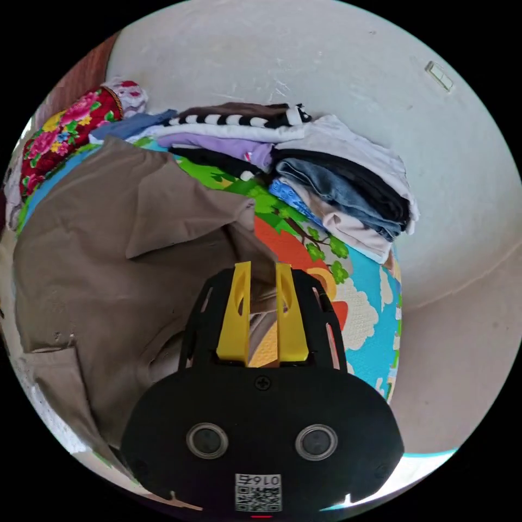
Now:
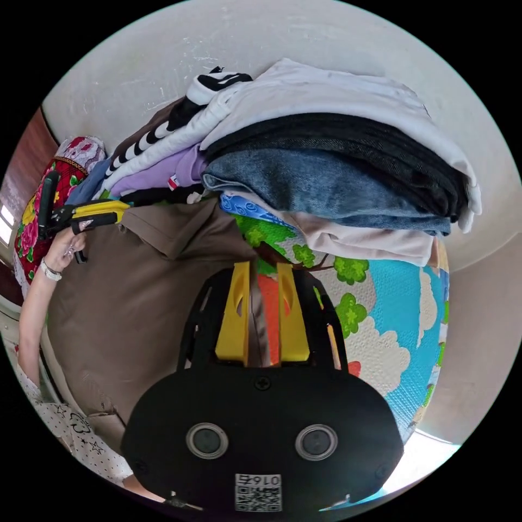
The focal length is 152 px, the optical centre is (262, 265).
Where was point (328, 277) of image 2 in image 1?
[326, 249]
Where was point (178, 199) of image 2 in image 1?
[233, 171]
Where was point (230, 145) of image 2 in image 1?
[300, 155]
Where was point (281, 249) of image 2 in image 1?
[301, 225]
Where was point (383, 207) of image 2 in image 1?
[366, 209]
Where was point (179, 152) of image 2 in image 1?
[257, 141]
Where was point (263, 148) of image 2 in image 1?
[319, 165]
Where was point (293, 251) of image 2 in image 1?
[307, 229]
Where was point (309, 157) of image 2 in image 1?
[338, 178]
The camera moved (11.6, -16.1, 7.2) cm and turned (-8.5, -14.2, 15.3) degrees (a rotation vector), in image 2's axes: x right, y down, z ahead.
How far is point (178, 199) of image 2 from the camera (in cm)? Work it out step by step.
In image 1: (233, 171)
Lens distortion: too large to triangulate
Depth by eye ≈ 27.7 cm
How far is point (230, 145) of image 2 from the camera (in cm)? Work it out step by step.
In image 1: (300, 155)
Lens distortion: too large to triangulate
Depth by eye ≈ 15.6 cm
